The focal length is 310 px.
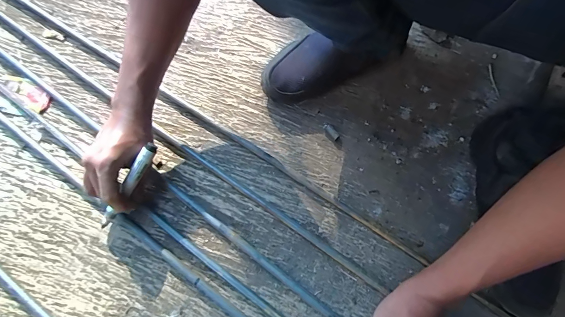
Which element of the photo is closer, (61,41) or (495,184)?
(495,184)

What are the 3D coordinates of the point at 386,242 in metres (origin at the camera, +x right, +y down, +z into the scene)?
(0.144, 0.117, 0.430)

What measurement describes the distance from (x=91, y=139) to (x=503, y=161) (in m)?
0.578

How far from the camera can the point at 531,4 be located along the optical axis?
11.42 inches

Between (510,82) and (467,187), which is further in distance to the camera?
(510,82)

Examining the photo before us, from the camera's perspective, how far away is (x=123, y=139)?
15.25 inches

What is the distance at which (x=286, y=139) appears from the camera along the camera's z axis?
48.6 centimetres

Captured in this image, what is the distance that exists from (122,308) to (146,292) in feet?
0.109

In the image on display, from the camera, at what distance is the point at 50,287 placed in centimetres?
40.5

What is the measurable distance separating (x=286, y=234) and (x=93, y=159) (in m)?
0.259

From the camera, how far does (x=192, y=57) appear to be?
1.769ft

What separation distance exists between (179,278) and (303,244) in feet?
0.565

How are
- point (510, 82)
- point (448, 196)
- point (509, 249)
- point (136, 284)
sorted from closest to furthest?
point (509, 249) → point (136, 284) → point (448, 196) → point (510, 82)

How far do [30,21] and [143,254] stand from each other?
1.595ft

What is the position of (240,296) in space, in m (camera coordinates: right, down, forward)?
(-0.055, 0.180, 0.406)

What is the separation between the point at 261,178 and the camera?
46.1cm

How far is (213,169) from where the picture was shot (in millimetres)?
458

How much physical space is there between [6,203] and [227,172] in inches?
12.41

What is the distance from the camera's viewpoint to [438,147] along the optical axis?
1.592 feet

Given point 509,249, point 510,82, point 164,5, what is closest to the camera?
point 509,249

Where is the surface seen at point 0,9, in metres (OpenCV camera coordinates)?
(-0.524, -0.277, 0.579)

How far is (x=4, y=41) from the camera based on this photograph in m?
0.548
